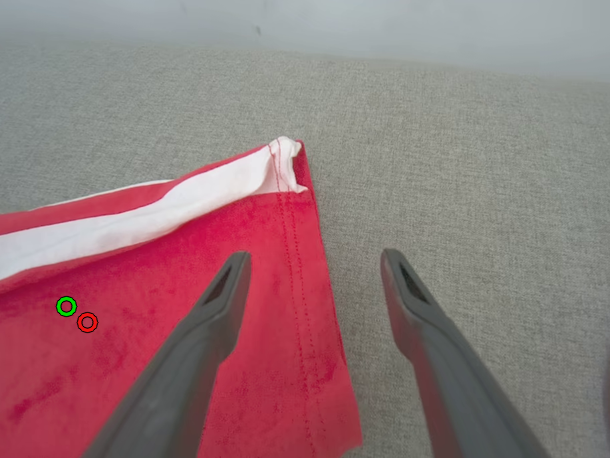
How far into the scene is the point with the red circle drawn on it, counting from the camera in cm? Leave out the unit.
15.3
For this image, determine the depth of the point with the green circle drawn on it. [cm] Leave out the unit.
15.7
